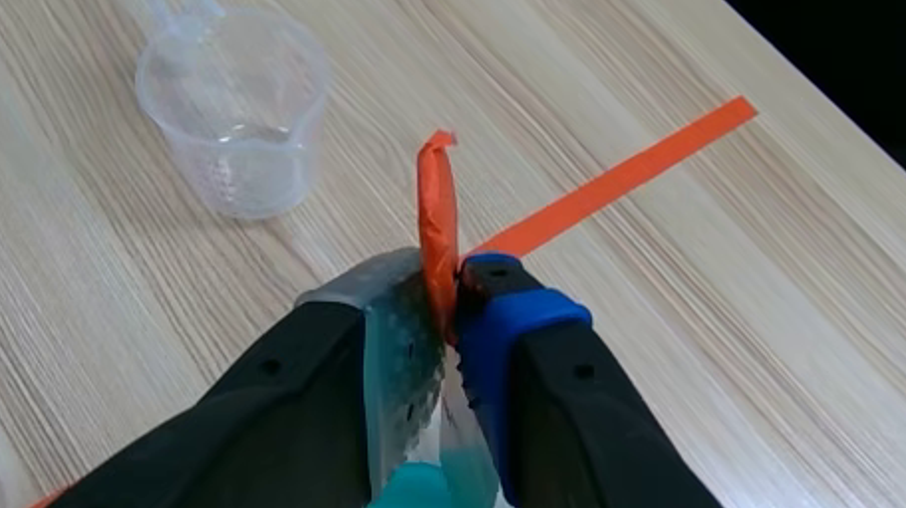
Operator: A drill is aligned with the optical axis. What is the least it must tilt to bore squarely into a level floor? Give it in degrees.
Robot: 29
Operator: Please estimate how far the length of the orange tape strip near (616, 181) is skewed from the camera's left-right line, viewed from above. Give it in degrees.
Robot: 35
